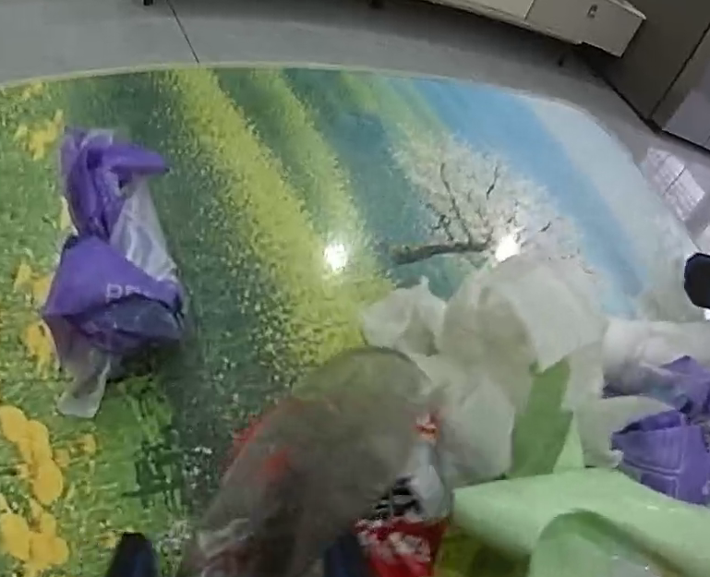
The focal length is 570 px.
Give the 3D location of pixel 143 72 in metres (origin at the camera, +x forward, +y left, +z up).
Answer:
(0.235, 0.090, 0.103)

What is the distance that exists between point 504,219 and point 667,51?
2237mm

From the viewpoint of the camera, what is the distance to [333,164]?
0.757 ft

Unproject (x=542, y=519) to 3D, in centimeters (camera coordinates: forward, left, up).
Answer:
(11.5, -4.4, -4.9)

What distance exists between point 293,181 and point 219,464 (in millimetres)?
117

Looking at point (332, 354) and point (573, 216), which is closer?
point (332, 354)

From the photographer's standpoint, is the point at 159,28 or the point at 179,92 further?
the point at 159,28

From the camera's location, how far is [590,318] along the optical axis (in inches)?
5.46

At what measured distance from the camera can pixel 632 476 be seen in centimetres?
15.1

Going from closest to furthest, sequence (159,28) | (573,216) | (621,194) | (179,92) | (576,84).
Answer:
1. (179,92)
2. (573,216)
3. (621,194)
4. (159,28)
5. (576,84)

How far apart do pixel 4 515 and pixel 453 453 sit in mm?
110

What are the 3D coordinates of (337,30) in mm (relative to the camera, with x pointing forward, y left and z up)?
(1457, 18, 714)

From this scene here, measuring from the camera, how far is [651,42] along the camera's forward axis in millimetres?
1928

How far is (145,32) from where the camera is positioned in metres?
1.174

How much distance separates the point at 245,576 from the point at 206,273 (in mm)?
98

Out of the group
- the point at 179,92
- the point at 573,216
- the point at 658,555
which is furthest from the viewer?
the point at 573,216

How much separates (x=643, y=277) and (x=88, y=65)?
112.5 centimetres

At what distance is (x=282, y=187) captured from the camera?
0.211 metres

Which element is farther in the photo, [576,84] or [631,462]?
[576,84]

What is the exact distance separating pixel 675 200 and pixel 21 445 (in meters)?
1.963

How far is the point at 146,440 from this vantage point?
0.438ft

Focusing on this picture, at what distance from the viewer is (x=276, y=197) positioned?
20.7 centimetres

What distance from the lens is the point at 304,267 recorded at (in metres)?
0.190
